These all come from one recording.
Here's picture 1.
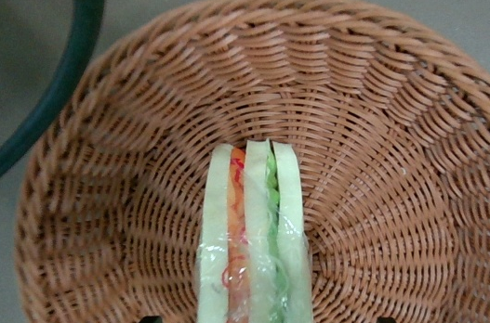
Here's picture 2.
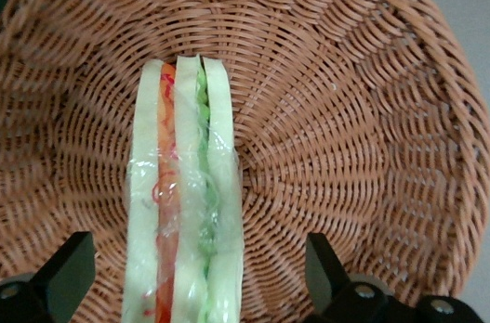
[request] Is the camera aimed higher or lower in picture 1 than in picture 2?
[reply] higher
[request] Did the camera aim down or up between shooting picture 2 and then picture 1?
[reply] up
